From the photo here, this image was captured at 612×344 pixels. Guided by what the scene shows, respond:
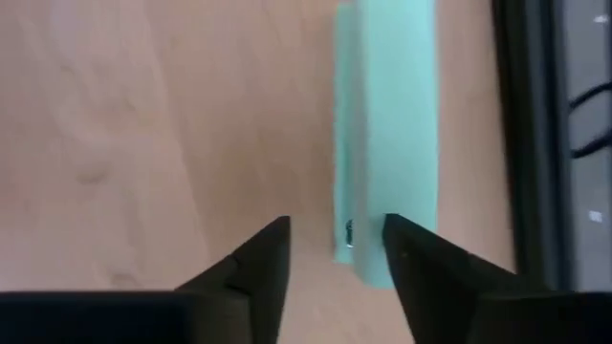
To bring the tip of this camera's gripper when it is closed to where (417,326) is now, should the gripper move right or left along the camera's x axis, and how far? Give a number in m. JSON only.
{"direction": "right", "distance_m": 0.019}

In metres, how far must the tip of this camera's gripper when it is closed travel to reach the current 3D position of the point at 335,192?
0.042

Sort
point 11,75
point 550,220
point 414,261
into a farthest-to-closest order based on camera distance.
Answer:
point 550,220 → point 11,75 → point 414,261

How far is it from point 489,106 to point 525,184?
44mm

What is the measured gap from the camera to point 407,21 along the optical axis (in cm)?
10.1

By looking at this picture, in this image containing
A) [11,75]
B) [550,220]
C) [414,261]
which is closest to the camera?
[414,261]

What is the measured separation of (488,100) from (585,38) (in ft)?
0.175

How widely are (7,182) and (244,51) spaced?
115 millimetres

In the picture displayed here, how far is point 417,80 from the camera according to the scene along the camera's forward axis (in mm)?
100

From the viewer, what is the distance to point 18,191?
13.0 centimetres

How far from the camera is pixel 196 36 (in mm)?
132

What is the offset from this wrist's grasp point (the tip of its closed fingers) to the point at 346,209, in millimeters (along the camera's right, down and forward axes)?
(8, -2, 39)

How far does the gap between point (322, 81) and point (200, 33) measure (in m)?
0.057

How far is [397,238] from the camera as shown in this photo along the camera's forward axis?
92mm

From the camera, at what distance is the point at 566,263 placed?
0.523 ft

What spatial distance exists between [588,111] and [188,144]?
197 millimetres

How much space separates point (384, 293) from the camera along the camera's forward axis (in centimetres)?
16.4

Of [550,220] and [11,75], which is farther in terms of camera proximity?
[550,220]

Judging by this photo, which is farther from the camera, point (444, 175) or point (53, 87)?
point (444, 175)

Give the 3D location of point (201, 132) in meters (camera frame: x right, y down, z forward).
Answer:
(-0.047, -0.019, 0.138)

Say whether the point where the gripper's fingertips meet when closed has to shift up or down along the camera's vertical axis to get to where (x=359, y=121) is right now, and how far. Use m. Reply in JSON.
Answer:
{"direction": "up", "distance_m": 0.036}

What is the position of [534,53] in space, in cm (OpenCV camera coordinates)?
(10.3, -5.5, 13.9)

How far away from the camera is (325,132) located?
14.6 centimetres

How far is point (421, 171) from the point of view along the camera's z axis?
0.099m

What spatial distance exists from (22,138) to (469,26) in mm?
206

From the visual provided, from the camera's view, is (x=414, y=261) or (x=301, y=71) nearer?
(x=414, y=261)

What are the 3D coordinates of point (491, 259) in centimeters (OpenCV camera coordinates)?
(10.2, 4.7, 17.0)
